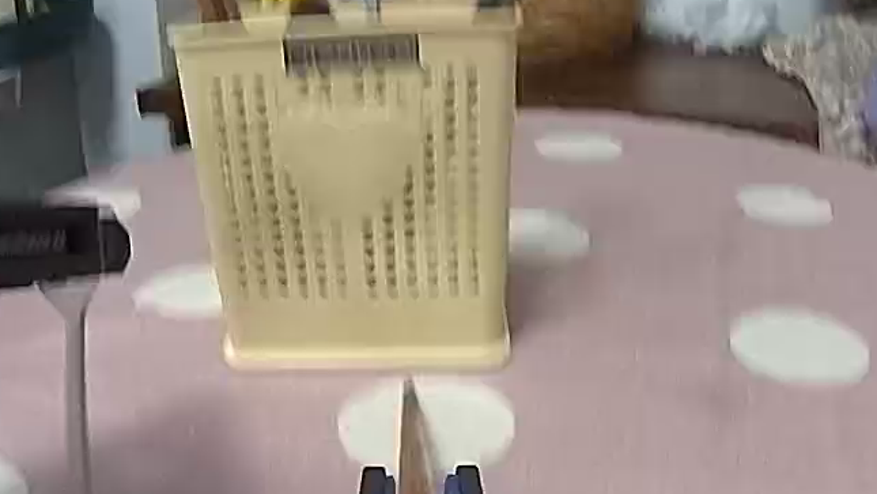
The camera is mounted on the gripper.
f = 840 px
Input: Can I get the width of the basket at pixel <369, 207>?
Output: 13.1 cm
